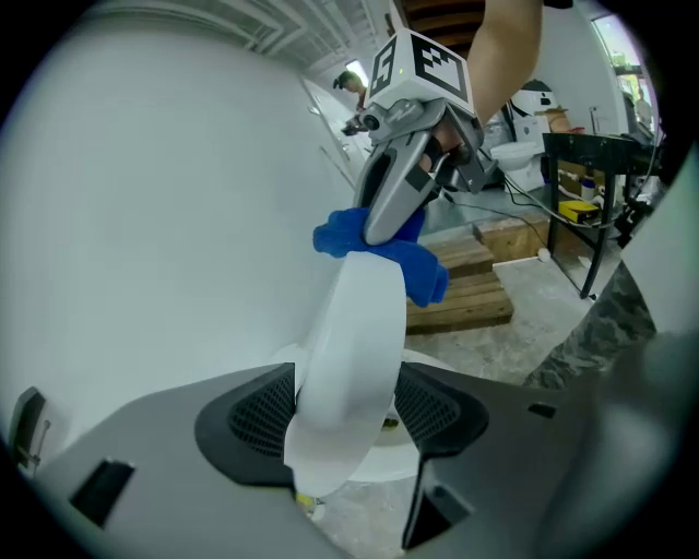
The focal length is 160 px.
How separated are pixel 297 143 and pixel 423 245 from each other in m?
1.30

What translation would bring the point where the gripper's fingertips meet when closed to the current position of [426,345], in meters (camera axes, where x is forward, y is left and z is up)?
(0.753, -0.438, -0.320)

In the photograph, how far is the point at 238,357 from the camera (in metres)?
0.43

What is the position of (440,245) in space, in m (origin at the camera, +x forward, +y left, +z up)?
(1.184, -0.721, 0.283)

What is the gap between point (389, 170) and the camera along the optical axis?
121mm

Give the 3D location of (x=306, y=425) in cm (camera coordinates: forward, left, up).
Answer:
(7.9, 2.6, -8.7)

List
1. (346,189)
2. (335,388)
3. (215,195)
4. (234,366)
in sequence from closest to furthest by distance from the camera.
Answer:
(335,388) → (234,366) → (215,195) → (346,189)

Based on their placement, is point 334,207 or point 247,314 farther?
point 334,207

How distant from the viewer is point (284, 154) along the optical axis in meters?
0.88

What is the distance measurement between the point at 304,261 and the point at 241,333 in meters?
0.50

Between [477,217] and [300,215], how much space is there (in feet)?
4.36

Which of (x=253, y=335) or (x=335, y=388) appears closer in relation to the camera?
(x=335, y=388)

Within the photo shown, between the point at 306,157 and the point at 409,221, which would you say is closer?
the point at 409,221

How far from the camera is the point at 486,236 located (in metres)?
0.93

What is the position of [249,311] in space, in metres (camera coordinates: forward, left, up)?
(0.532, 0.355, -0.110)

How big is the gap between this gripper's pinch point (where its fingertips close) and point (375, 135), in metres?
0.21

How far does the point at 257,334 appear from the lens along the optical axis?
0.53 meters

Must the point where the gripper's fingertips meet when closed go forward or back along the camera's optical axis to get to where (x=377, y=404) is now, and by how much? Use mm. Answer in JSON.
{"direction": "back", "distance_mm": 29}

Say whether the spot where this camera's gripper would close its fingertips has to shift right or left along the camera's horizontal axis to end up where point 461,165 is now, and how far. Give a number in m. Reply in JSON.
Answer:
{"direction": "right", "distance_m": 0.097}

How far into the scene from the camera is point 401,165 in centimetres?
10.9

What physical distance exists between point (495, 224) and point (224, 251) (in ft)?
5.22

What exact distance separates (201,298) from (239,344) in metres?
0.18

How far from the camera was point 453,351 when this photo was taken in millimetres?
761

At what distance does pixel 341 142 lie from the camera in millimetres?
1725

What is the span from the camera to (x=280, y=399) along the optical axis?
0.226 feet

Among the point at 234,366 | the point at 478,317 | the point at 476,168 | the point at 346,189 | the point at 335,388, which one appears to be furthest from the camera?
the point at 346,189

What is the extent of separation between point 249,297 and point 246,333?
0.14 meters
